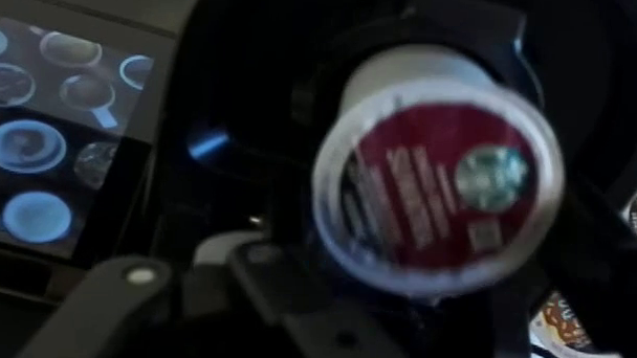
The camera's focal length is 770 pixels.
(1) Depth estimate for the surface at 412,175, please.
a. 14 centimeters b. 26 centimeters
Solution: a. 14 centimeters
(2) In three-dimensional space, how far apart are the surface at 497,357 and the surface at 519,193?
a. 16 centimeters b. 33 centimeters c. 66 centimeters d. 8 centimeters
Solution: d. 8 centimeters
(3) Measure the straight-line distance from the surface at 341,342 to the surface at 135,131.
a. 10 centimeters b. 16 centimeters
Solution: b. 16 centimeters
